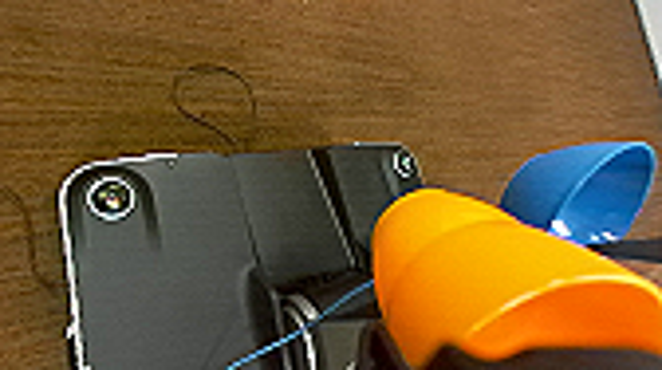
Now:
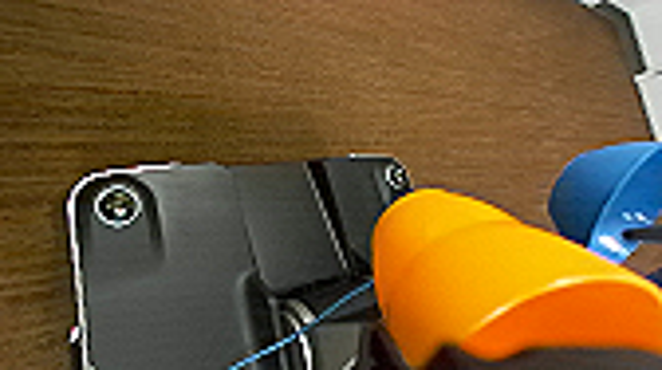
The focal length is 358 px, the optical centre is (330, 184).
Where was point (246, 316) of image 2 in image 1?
[248, 312]
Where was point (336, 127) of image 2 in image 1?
[339, 113]
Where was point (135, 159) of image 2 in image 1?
[131, 146]
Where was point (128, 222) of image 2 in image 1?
[122, 214]
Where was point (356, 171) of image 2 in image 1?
[362, 159]
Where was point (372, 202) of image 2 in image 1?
[379, 191]
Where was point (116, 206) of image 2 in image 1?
[109, 198]
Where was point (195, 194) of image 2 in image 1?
[193, 185]
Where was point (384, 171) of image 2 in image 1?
[392, 159]
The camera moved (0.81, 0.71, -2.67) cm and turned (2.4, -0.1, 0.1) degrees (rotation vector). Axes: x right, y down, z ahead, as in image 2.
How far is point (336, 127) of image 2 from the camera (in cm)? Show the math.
Match in image 1: (339, 113)
Lens distortion: small
Corrected for the turn = (339, 113) rotated by (-2.4, 0.1, -0.1) degrees = (339, 128)
Parallax in x = 339 - 336 = 3 px, too small to triangulate
Estimated depth ≈ 93.0 cm
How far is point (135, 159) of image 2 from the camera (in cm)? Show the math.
Match in image 1: (131, 146)
Lens distortion: small
Corrected for the turn = (131, 146) rotated by (-2.4, 0.1, -0.1) degrees = (132, 161)
Parallax in x = 132 - 135 = -3 px, too small to triangulate
Estimated depth ≈ 68.1 cm
